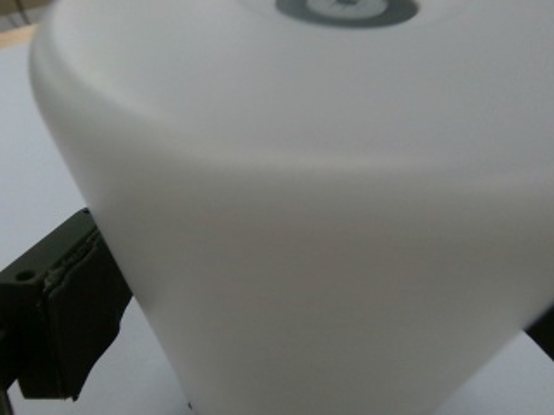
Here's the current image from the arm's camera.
Estimate how far from the lens pixel (82, 339) is. (Unit: inches)

Approximately 3.0 inches

Estimate how far from the lens pixel (45, 134) is. (Unit: inches)

Approximately 9.1 inches

Estimate how far from the lens pixel (134, 357) is. (Unit: inches)

Approximately 5.5 inches

Estimate how far from the lens pixel (59, 293) is. (Unit: inches)

Approximately 2.7 inches

Estimate how far from the lens pixel (82, 319) is. (Unit: inches)

Approximately 3.0 inches

